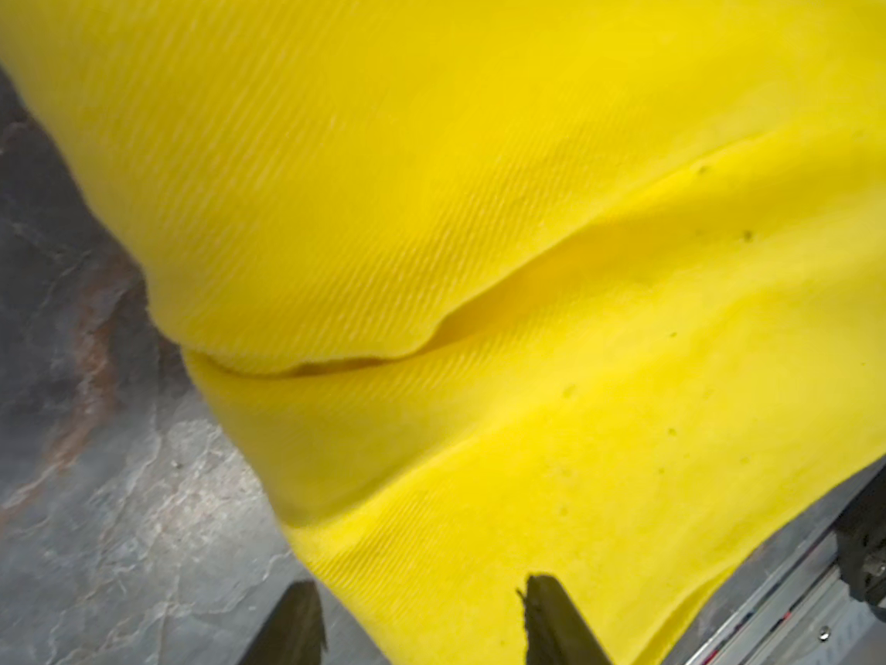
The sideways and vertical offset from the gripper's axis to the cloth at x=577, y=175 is 3.2 cm right and 6.5 cm up.
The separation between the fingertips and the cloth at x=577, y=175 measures 8.2 cm.
